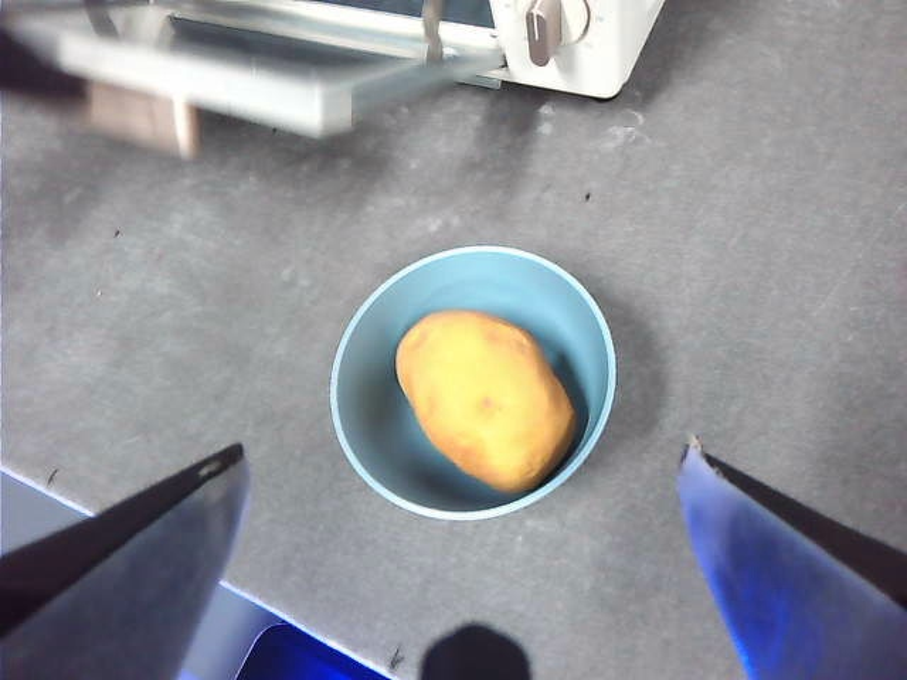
What distance along the pointing axis separates the jaws from the blue bowl @ (512,284)? -> Only counting the approach direction, the blue bowl @ (512,284) is forward of the fingertip plane by 178 millimetres.
Which way should I jog the tool to line it up with the blue bowl @ (512,284), left or right? -> With respect to the fingers, the blue bowl @ (512,284) is located on the right.
